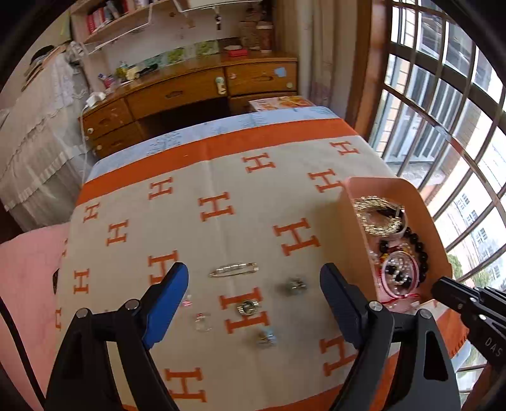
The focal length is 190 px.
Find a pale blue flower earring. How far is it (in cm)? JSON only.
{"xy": [266, 337], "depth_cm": 17.0}
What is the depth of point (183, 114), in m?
0.853
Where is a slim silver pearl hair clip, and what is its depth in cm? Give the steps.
Position in the image: (233, 269)
Edge pixels: (209, 273), (258, 266)
Apparent size = sqrt((258 - 209)**2 + (273 - 266)**2) = 49 px
Physical size ~ 5.7 cm
Distance from the camera = focal length * physical size / apparent size = 190 * 5.7 / 49 = 22.1 cm
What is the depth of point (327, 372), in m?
0.139
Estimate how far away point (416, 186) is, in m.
1.059
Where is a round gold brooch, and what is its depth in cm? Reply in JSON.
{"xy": [247, 307], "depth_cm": 18.9}
